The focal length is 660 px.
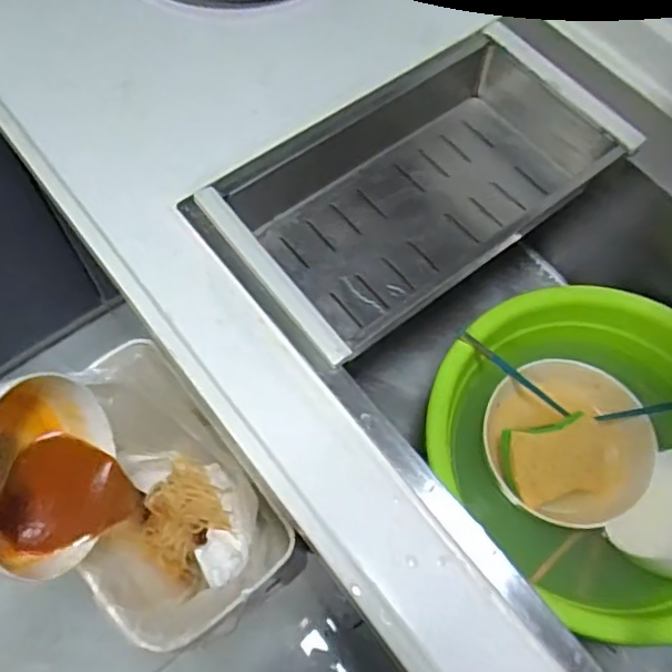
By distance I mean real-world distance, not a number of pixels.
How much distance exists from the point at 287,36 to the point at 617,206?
410 millimetres

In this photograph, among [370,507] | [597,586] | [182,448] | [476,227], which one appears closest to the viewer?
[370,507]

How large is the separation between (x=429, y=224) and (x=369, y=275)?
8.8 centimetres

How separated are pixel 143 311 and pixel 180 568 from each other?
32.4 centimetres

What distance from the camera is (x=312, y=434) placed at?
0.50m

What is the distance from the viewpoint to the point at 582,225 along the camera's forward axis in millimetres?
780

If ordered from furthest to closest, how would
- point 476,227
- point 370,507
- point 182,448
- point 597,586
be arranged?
point 182,448 → point 476,227 → point 597,586 → point 370,507

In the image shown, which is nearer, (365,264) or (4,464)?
(4,464)

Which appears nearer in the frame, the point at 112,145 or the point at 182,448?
the point at 112,145

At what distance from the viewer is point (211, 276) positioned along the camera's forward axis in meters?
0.56

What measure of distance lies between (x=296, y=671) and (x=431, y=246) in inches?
34.83

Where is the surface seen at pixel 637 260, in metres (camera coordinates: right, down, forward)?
(0.342, -0.086, 0.749)

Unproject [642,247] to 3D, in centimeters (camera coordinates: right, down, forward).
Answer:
(34.5, -9.9, 74.2)

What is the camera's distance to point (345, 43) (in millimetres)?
691

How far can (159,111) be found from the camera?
651mm

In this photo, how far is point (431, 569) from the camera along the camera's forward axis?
469 millimetres

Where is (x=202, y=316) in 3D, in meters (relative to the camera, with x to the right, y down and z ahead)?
(-0.111, -0.016, 0.546)

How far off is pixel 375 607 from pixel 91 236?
381mm

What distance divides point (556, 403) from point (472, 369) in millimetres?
88

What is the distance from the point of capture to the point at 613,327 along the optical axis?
2.086 feet

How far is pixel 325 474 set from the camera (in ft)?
1.61

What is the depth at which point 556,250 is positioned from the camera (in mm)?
805

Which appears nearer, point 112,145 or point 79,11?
point 112,145
